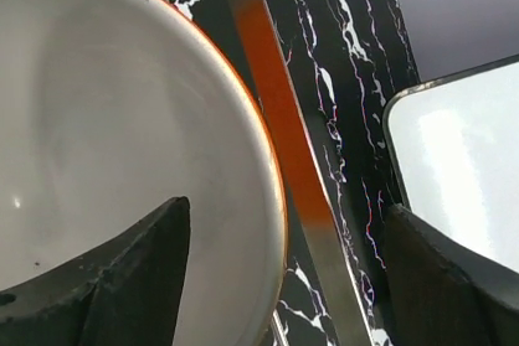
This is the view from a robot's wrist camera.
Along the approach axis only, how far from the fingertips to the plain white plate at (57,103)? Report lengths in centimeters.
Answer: Approx. 1.9 cm
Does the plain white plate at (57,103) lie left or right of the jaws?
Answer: Left
